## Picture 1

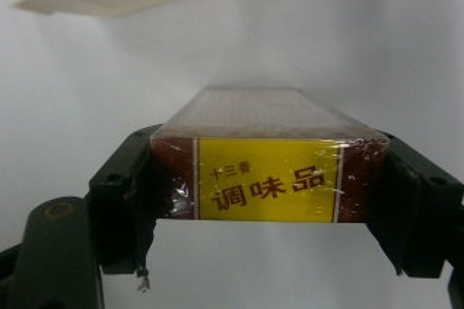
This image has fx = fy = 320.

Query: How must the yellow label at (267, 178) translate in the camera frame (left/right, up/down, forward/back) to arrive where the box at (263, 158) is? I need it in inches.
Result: 0.0 inches to the left; 0.2 inches up; 0.1 inches back
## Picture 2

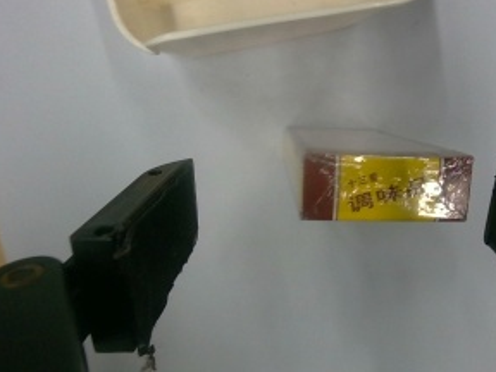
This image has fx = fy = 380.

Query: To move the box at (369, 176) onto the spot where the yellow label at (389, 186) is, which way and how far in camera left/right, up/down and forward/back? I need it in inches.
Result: 0.3 inches to the right; 0.1 inches down; 0.1 inches forward
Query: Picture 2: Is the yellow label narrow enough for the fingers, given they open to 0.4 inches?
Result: no
